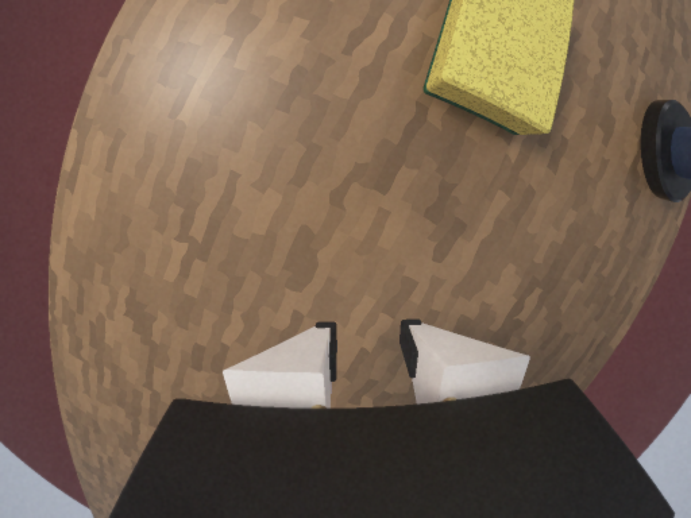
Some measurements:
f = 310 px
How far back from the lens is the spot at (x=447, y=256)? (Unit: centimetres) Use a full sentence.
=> The spot at (x=447, y=256) appears at a camera distance of 18.4 cm.
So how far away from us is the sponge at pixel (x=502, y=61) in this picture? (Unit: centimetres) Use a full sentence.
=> The distance from the camera to the sponge at pixel (x=502, y=61) is 11.7 cm.
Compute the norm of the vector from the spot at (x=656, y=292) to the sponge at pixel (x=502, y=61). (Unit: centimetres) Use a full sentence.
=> The vector from the spot at (x=656, y=292) to the sponge at pixel (x=502, y=61) has a length of 213.7 cm.
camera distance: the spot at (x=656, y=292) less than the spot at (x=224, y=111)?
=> no
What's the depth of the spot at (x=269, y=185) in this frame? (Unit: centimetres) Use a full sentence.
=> The spot at (x=269, y=185) appears at a camera distance of 16.6 cm.
